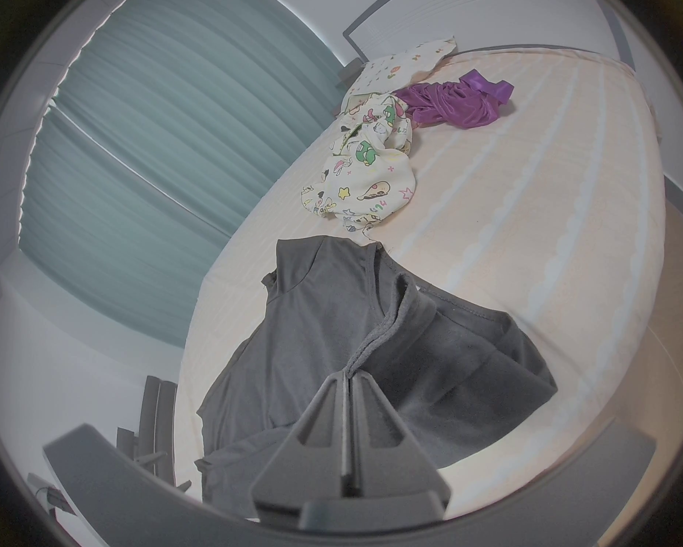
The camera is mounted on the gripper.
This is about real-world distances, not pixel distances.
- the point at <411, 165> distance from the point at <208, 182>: 157.0 centimetres
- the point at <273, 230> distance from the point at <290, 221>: 10.6 centimetres
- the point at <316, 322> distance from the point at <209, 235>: 168.5 centimetres
